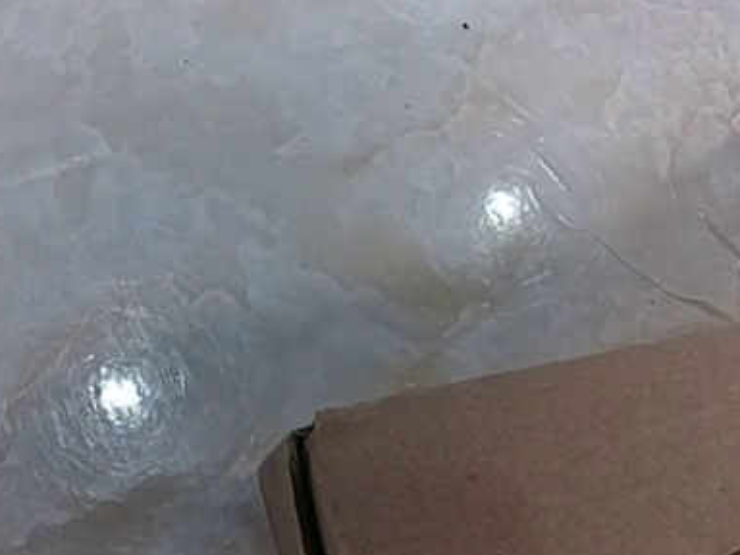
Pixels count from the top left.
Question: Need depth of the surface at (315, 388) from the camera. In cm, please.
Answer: 19.6 cm.

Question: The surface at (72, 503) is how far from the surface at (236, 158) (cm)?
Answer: 11.7 cm.

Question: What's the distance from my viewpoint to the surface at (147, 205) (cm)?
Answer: 20.3 cm.

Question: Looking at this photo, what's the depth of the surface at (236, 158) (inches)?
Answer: 8.4 in.

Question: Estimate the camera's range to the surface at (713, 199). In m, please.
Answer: 0.247 m.

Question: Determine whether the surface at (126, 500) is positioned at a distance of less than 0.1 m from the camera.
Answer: No.

